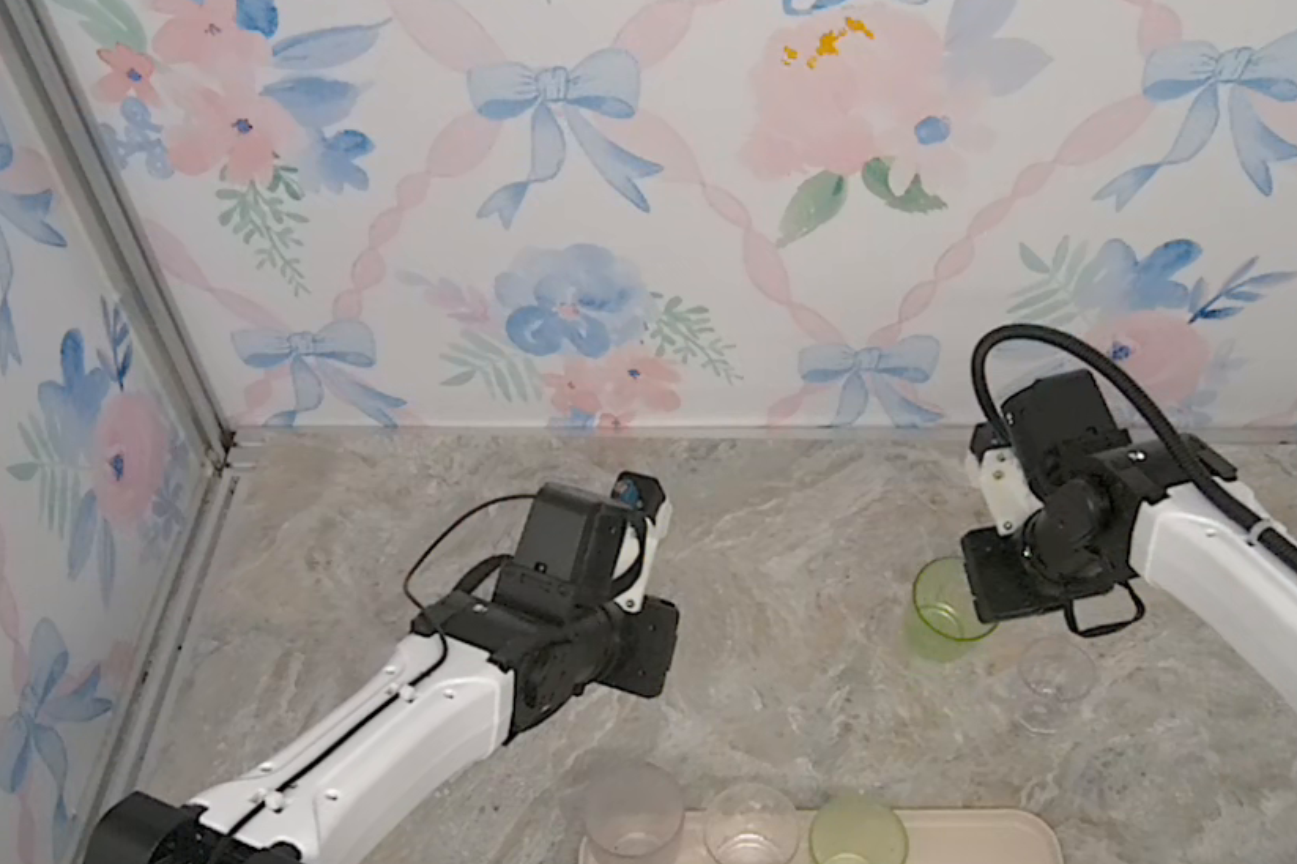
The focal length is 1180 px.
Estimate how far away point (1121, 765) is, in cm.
100.3
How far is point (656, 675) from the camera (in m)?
0.813
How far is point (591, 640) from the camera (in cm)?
74.9
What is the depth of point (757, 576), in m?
1.132
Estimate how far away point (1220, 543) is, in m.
0.634
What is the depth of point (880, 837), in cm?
87.4
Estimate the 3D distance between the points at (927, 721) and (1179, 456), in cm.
42.1
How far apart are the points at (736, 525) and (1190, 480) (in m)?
0.569
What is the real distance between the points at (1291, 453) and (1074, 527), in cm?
67.3
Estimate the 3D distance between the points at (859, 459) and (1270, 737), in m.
0.472
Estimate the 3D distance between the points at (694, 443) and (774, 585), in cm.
20.3
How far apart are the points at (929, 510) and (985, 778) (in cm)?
30.7
